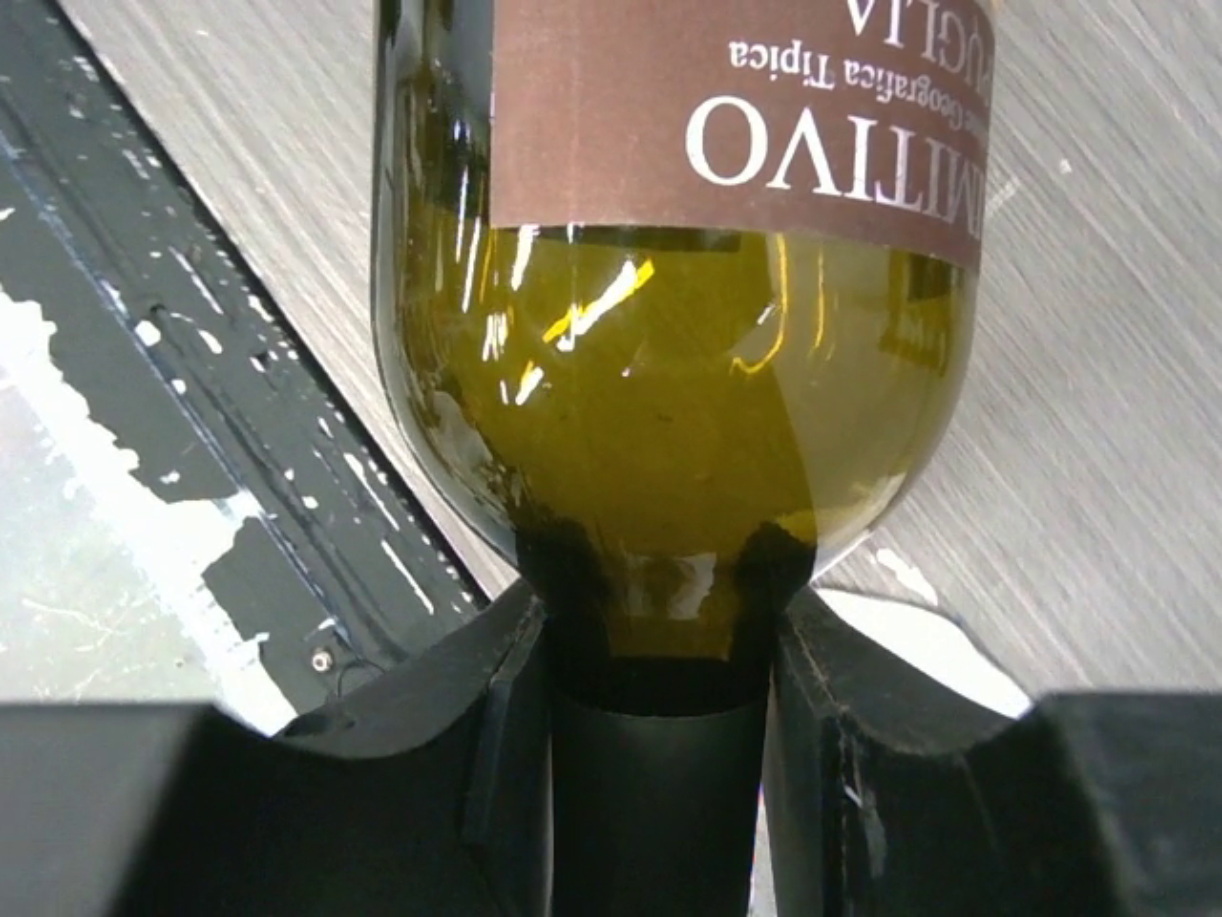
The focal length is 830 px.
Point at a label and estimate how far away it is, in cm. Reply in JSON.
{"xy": [768, 115], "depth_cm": 8.1}
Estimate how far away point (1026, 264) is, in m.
0.313
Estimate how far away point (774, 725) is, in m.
0.119
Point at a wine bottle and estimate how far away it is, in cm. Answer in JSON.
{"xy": [678, 209], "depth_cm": 8.2}
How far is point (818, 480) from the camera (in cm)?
9.4
